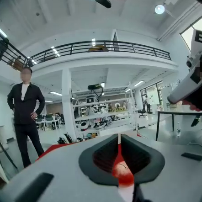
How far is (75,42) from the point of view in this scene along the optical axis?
2.412 m

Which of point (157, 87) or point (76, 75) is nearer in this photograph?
point (76, 75)

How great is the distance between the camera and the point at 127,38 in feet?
8.651

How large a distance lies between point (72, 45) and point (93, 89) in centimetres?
239.1

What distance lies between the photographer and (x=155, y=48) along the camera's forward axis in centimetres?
238.6

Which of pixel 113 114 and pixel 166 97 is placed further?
pixel 166 97

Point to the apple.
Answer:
(121, 170)

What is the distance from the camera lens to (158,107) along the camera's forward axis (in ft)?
13.086

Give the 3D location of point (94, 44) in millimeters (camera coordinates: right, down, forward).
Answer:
(-429, -2535, 2653)

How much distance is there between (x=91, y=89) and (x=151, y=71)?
3.594m

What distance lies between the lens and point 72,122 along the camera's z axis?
81.24 inches

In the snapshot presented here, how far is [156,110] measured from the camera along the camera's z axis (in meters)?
4.096

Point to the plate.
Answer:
(126, 192)

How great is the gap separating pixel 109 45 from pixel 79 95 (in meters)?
2.460

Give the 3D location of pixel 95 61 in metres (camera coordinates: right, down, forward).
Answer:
(-0.218, -1.279, 2.142)

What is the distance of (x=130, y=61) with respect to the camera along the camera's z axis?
2124 millimetres

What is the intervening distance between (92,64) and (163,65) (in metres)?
3.156

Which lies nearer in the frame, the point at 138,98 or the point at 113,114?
the point at 113,114

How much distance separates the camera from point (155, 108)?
413.1 cm
